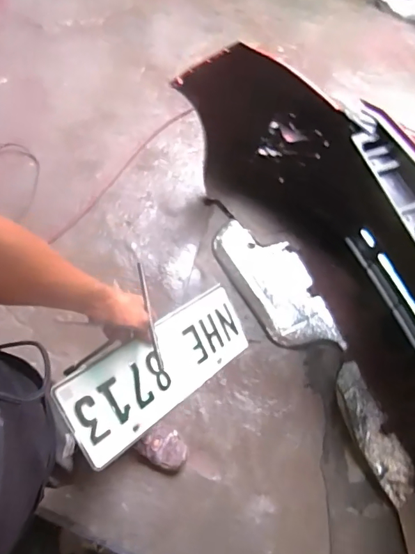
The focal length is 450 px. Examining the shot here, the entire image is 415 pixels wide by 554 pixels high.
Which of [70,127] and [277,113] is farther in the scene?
[70,127]

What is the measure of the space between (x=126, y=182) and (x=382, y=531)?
1.363m

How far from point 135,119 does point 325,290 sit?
0.958 m

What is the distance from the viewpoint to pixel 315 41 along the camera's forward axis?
1.991 metres

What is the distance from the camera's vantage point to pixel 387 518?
1213 millimetres

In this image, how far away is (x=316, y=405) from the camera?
4.378 ft

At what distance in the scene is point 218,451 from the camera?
124.4 cm

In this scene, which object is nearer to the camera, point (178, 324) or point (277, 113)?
point (178, 324)

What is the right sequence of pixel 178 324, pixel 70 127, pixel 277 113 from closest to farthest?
pixel 178 324, pixel 277 113, pixel 70 127

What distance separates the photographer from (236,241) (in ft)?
4.996

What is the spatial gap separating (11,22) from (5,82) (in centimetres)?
30.5

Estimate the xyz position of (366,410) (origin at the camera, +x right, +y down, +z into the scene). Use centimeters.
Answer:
(47.8, 41.5, 134.2)

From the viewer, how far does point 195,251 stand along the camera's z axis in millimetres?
1547

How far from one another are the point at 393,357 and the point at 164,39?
151.8 centimetres

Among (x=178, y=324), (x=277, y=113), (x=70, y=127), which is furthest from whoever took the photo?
(x=70, y=127)

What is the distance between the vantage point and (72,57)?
185.6 cm

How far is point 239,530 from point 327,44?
74.65 inches

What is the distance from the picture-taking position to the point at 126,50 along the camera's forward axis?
6.189ft

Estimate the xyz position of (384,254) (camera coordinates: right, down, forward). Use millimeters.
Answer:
(532, -57, 1378)

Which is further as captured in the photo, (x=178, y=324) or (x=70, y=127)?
(x=70, y=127)

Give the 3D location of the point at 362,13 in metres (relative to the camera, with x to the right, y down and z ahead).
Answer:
(0.649, -1.091, 2.004)

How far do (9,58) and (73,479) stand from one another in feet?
5.257

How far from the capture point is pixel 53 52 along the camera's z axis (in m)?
1.853
